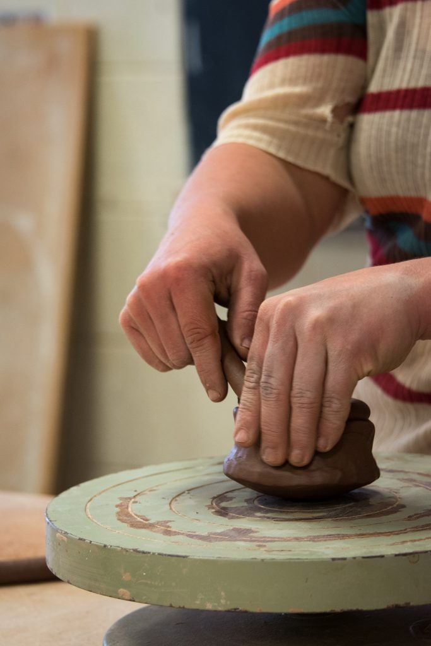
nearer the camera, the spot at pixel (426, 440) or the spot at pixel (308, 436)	the spot at pixel (308, 436)
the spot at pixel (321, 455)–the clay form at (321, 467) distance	1.0 cm
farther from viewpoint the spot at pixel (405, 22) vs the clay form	the spot at pixel (405, 22)
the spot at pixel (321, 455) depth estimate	75.3 cm
